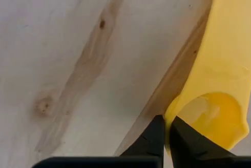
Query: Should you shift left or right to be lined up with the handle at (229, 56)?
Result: Right!
